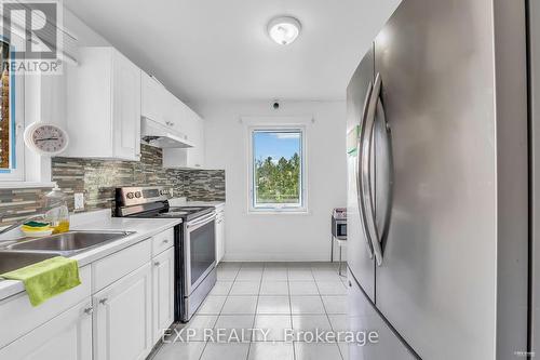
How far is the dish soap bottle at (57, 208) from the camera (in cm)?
169.5
